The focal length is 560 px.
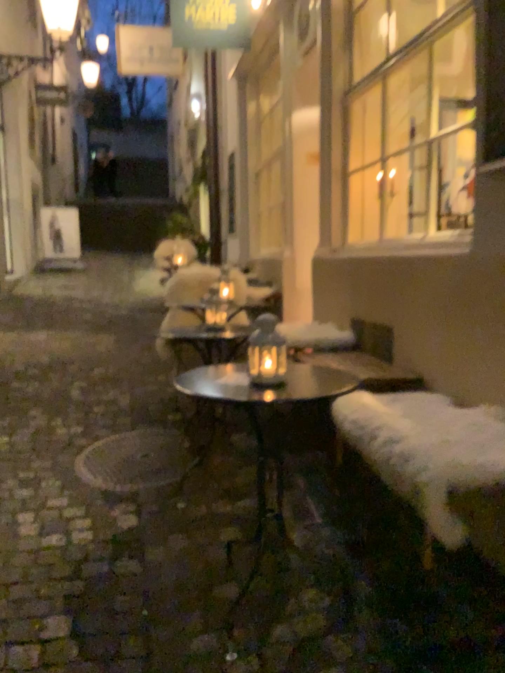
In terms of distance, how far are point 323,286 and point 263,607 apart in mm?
2254

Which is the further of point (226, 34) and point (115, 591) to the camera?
point (226, 34)

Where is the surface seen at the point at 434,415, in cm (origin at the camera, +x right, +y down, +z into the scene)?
(60, 29, 186)

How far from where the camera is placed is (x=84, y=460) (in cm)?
281

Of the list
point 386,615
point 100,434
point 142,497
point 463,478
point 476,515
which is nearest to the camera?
point 463,478

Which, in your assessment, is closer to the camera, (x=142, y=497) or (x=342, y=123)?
(x=142, y=497)

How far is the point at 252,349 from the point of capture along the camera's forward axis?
1.64 meters

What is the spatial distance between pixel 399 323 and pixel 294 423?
0.88 meters

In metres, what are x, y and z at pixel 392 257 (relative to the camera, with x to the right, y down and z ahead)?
(0.67, -0.34, 2.66)

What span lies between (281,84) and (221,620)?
4.47m

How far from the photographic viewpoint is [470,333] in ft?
6.69

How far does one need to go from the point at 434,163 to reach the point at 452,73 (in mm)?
374

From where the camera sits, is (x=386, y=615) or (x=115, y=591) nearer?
(x=386, y=615)

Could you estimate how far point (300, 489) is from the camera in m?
2.47

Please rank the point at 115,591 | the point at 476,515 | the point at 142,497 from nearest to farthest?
the point at 115,591
the point at 476,515
the point at 142,497

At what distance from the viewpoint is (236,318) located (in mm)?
2520

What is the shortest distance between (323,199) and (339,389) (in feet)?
7.99

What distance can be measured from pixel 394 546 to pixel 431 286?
1030 millimetres

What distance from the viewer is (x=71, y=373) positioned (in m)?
4.03

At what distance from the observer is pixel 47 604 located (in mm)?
1793

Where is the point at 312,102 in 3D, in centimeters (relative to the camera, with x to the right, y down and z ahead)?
(48, -176, 436)

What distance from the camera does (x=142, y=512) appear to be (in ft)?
7.72

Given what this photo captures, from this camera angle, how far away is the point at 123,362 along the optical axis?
14.1 ft
